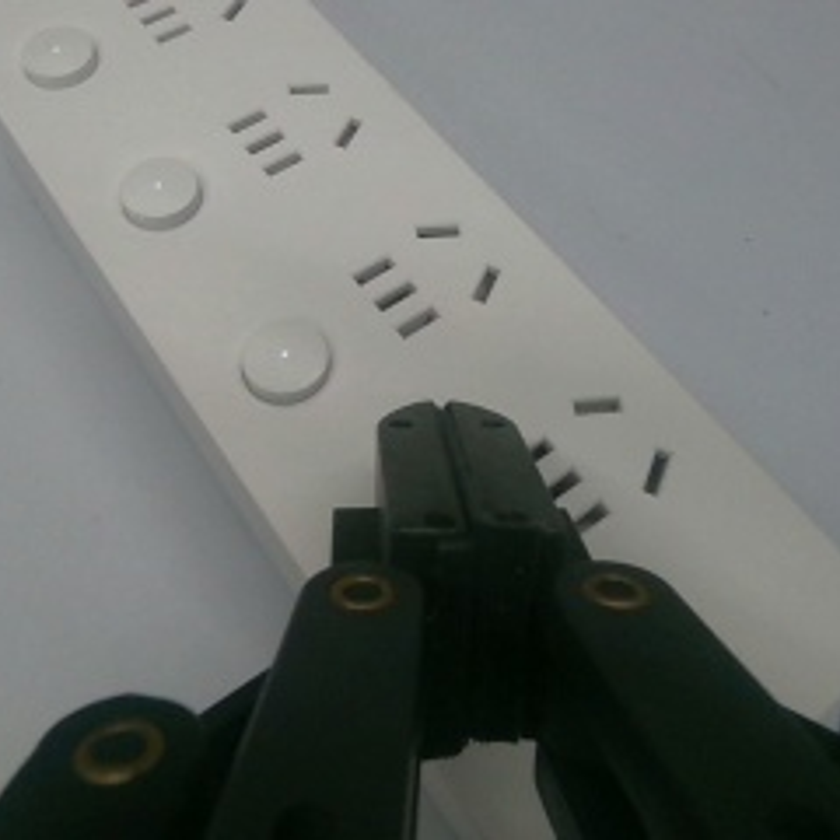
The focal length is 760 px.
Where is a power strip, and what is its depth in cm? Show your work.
Pixel: (334, 288)
Endpoints: (241, 501), (526, 227)
Size in pixels = √((526 - 241)² + (501 - 227)²) = 395 px
Actual size ≈ 7.2 cm
Depth = focal length · actual size / size in pixels = 760 · 7.2 / 395 = 13.9 cm
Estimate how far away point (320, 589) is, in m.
0.070
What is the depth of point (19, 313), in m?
0.167
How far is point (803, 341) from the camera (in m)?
0.167
